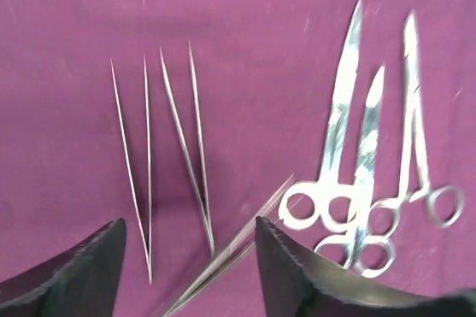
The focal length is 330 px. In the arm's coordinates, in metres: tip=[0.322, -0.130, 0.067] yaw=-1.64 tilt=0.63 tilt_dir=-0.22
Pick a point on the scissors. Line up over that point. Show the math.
Scissors: pixel (328, 186)
Going straight down, the gripper lands at: (186, 189)
Gap right in the image ≈ 0.090 m
Gap up in the image ≈ -0.001 m
Image right, in the arm's axes = (cos(yaw), sin(yaw)) = (cos(-1.64), sin(-1.64)) = (-0.069, -0.998)
Image up, in the arm's axes = (-sin(yaw), cos(yaw)) = (0.998, -0.069)
Move = gap right × image right + gap up × image up = 0.090 × (-0.069, -0.998) + (-0.001) × (0.998, -0.069) = (-0.007, -0.090) m
Goal = tip + move = (0.322, -0.130) + (-0.007, -0.090) = (0.315, -0.220) m
Length of the move = √((-0.007)² + (-0.090)²) = 0.090 m
Lined up before the move (within 0.02 m)? 0.090 ≥ 0.02, so no
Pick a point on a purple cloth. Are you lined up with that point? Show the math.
Purple cloth: pixel (28, 161)
Going straight down, the gripper lands at: (186, 189)
Gap right in the image ≈ -0.086 m
Gap up in the image ≈ 0.019 m
Image right, in the arm's axes = (cos(yaw), sin(yaw)) = (cos(-1.64), sin(-1.64)) = (-0.069, -0.998)
Image up, in the arm's axes = (-sin(yaw), cos(yaw)) = (0.998, -0.069)
Move = gap right × image right + gap up × image up = -0.086 × (-0.069, -0.998) + 0.019 × (0.998, -0.069) = (0.025, 0.085) m
Goal = tip + move = (0.322, -0.130) + (0.025, 0.085) = (0.347, -0.045) m
Length of the move = √(0.025² + 0.085²) = 0.089 m
Lined up (within 0.02 m)? 0.089 ≥ 0.02, so no
